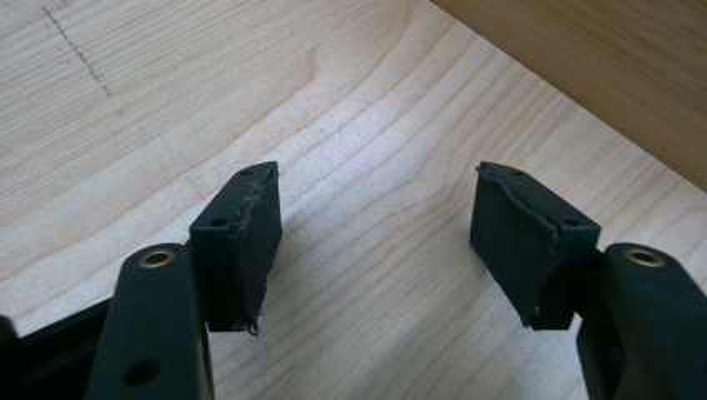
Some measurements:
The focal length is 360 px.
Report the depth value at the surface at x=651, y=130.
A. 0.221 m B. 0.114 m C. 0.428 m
B.
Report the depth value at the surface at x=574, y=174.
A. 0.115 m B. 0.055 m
A.
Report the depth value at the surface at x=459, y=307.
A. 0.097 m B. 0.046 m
A.
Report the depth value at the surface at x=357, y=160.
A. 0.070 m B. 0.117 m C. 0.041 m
B.
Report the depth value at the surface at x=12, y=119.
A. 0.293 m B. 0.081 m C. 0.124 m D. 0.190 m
C.
